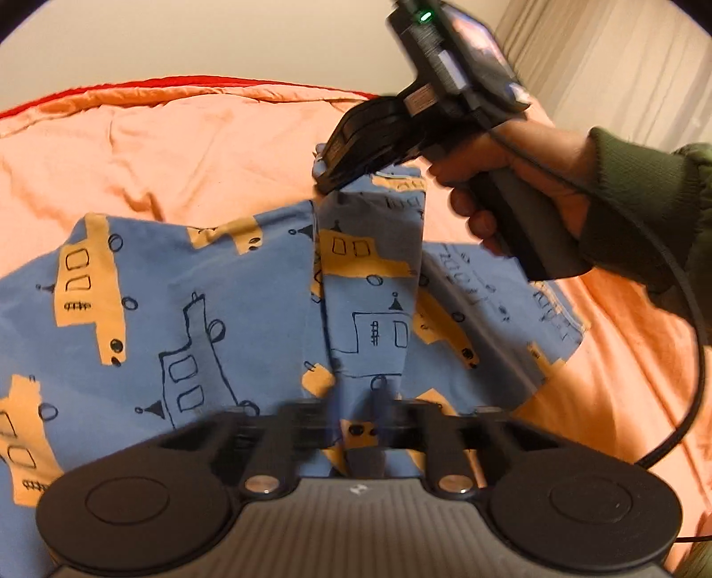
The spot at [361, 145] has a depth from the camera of 183 millimetres.
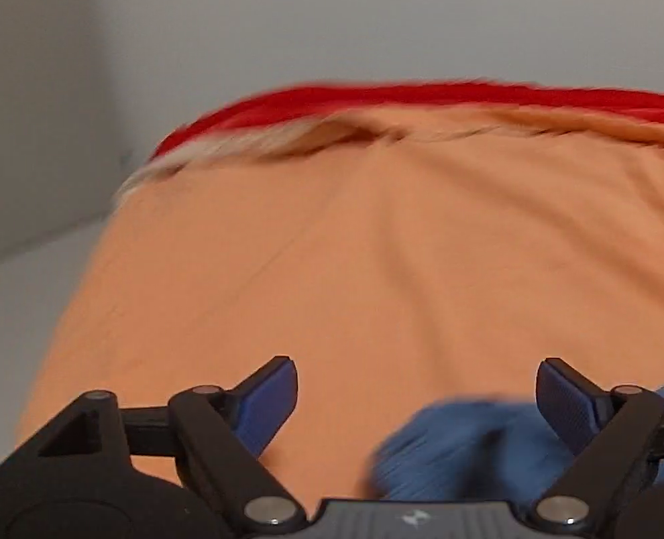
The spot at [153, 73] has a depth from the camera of 1296 millimetres.
